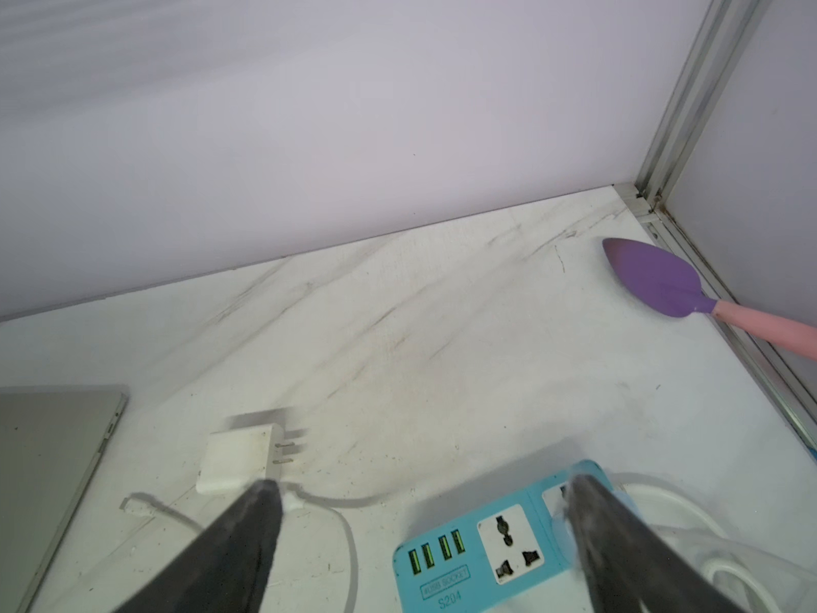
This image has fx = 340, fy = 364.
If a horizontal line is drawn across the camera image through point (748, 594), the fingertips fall above it.
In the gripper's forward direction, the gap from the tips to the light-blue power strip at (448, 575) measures 6.5 cm.
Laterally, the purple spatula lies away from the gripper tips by 24.0 cm to the right.
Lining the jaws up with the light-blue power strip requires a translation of 1.7 cm to the right and 16.7 cm down.
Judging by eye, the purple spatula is 34.9 cm from the camera.
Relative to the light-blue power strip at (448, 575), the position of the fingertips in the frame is higher.
